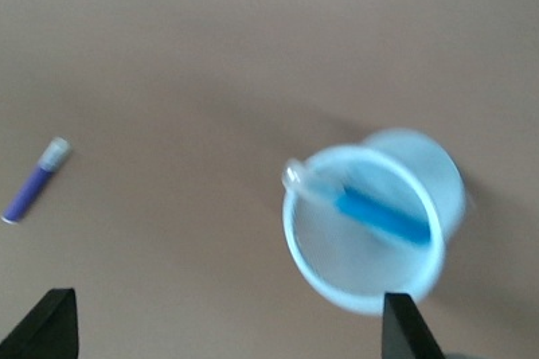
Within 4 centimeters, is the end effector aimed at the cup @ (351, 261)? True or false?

false

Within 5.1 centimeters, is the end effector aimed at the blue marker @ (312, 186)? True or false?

true

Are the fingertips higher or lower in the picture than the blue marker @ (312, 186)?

lower

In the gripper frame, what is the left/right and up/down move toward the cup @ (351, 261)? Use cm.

6.4 centimeters to the right / 5.1 centimeters down

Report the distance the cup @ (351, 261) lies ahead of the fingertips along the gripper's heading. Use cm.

15.8 centimeters

